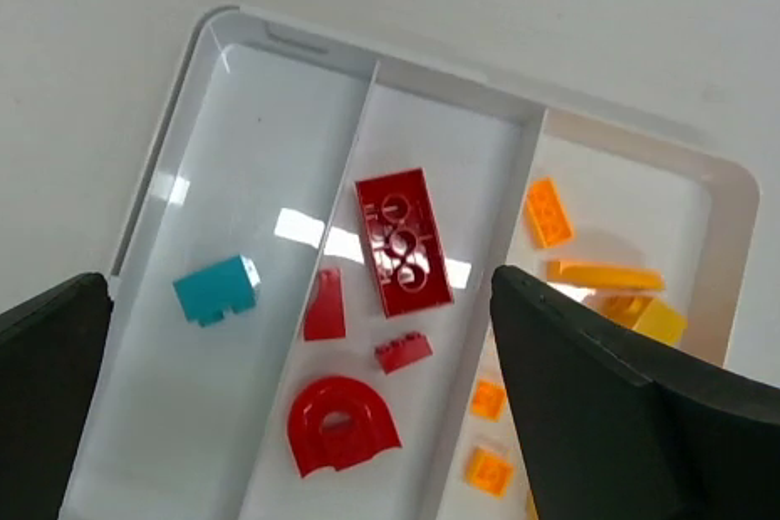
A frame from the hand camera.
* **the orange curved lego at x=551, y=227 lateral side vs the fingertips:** Right.
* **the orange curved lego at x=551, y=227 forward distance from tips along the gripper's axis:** 4 inches.
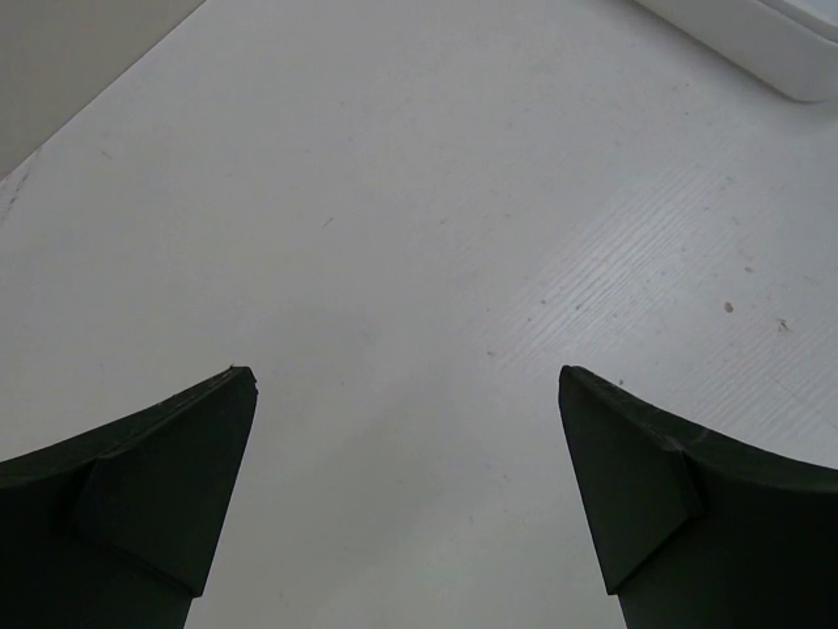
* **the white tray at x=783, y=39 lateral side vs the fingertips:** Right.
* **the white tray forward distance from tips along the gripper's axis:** 8 inches.
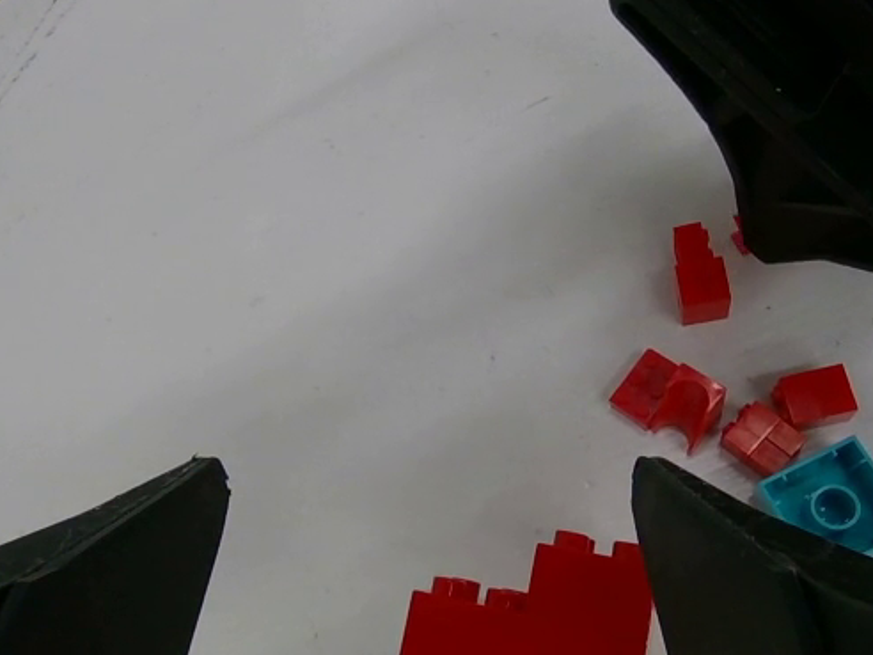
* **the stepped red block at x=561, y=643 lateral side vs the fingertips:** Right.
